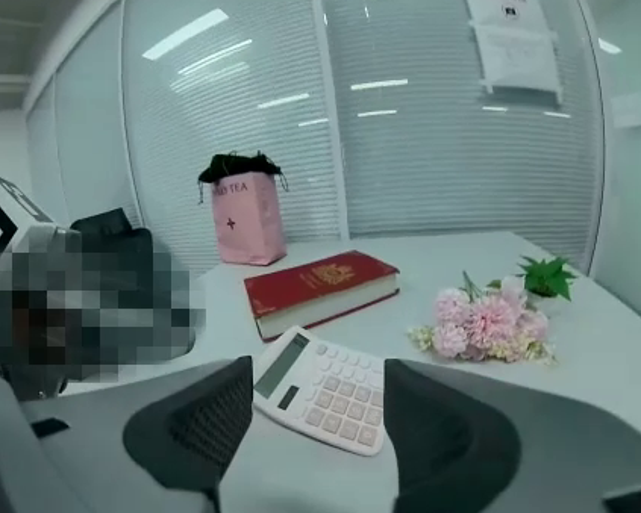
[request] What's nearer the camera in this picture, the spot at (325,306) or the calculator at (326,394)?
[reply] The nearer to the camera, of the spot at (325,306) and the calculator at (326,394), is the calculator at (326,394).
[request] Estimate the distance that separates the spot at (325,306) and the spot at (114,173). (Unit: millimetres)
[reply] The spot at (114,173) lies at a distance from the spot at (325,306) of about 1467 mm.
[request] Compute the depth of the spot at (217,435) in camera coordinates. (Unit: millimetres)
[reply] From where the picture was taken, the spot at (217,435) is about 64 mm away.
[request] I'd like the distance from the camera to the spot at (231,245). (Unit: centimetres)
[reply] Along the camera's viewing axis, the spot at (231,245) is 70 cm out.
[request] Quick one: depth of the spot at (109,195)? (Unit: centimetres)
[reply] Looking through the camera, the spot at (109,195) is about 106 cm away.
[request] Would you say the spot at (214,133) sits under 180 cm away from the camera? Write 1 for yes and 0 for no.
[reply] 1
